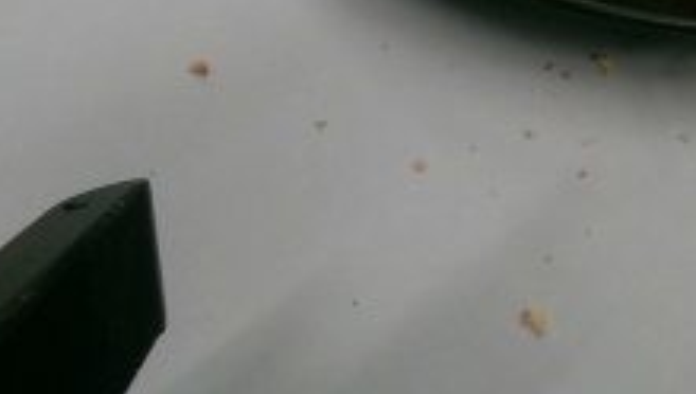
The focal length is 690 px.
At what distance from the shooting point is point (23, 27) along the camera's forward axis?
168 mm

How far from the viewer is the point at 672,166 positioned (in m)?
0.151

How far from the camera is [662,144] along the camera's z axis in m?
0.154

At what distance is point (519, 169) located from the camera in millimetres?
150

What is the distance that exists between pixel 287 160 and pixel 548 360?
6.7cm

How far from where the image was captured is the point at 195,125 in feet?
0.506

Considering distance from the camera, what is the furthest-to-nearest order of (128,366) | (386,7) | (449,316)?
1. (386,7)
2. (449,316)
3. (128,366)

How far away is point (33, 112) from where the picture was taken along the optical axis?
0.155 metres

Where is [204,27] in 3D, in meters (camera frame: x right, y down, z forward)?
(-0.035, -0.042, 0.169)

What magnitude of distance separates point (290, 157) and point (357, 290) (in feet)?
0.112

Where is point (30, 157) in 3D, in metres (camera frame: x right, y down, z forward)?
(-0.067, -0.009, 0.149)

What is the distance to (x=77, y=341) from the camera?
0.076m

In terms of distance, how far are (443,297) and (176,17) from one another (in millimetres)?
95

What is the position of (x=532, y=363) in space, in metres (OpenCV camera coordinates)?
(0.034, 0.031, 0.128)

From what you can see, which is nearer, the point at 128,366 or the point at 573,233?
the point at 128,366

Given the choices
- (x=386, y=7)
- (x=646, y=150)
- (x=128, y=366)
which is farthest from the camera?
(x=386, y=7)

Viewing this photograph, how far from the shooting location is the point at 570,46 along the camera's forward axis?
169 millimetres

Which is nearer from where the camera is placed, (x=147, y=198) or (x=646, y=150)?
(x=147, y=198)

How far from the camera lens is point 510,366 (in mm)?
127

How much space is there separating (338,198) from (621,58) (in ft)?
0.268

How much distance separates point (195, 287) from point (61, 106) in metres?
0.055

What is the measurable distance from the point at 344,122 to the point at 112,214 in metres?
0.080

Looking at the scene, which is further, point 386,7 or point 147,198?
point 386,7
